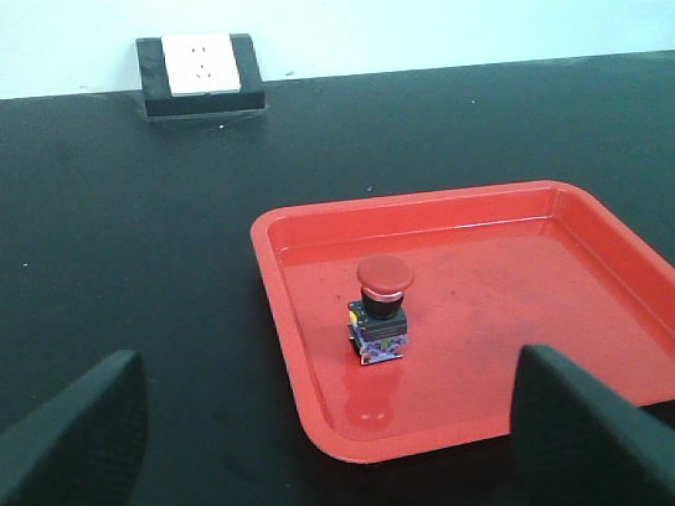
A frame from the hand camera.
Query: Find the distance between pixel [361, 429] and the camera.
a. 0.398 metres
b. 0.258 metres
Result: a.
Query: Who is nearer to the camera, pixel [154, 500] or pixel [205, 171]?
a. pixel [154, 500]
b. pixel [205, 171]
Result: a.
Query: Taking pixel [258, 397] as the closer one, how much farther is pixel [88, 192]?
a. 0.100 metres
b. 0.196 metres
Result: b.
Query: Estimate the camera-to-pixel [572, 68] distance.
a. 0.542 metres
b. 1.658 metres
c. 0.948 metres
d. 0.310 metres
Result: c.
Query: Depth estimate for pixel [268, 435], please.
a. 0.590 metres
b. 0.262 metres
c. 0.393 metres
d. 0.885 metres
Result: c.
